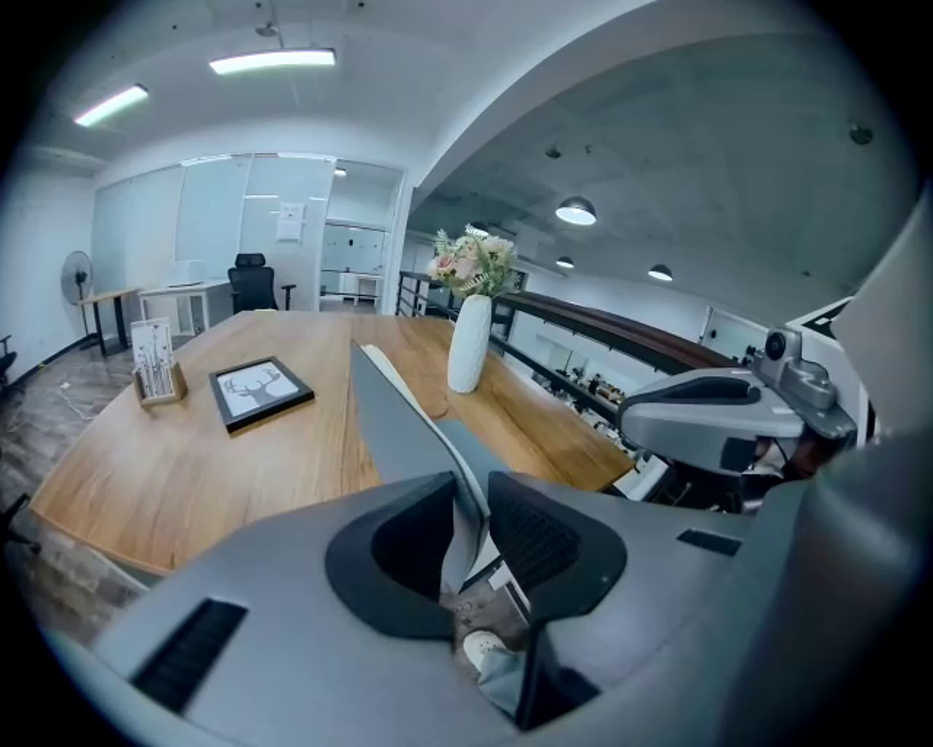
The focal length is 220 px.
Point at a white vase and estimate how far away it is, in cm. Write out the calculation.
Position in the image: (470, 345)
Edges: (451, 340), (486, 347)
Apparent size = √((486 - 451)² + (347 - 340)²) = 36 px
True size ≈ 7.2 cm
Distance from the camera = focal length · true size / apparent size = 220 · 7.2 / 36 = 44.0 cm
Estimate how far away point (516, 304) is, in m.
0.84
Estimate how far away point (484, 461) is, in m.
0.29
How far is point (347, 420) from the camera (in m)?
0.32
